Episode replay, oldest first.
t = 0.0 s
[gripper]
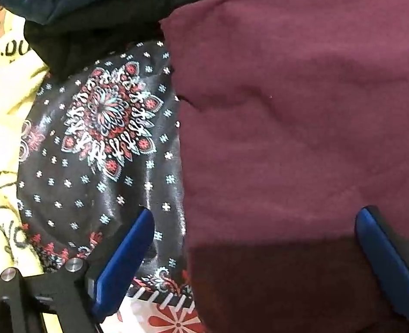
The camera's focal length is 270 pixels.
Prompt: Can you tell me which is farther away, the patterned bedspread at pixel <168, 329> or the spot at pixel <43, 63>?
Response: the spot at pixel <43, 63>

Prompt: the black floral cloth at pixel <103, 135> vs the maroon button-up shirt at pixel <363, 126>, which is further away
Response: the black floral cloth

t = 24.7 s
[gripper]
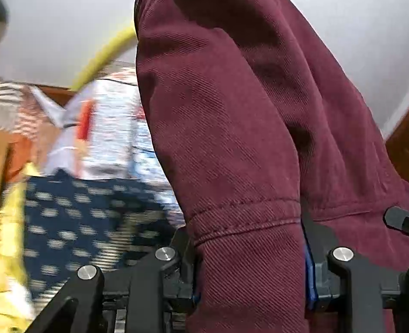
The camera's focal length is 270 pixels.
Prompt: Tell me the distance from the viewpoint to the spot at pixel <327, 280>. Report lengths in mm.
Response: approx. 69mm

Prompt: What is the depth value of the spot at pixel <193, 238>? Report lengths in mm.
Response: approx. 88mm

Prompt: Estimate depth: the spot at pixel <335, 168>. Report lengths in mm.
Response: approx. 152mm

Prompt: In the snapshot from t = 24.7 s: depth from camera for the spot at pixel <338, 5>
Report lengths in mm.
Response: approx. 1146mm

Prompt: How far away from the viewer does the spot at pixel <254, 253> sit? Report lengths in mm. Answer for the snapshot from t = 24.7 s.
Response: approx. 79mm

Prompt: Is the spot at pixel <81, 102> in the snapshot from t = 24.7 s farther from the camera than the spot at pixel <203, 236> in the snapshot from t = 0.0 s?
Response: yes

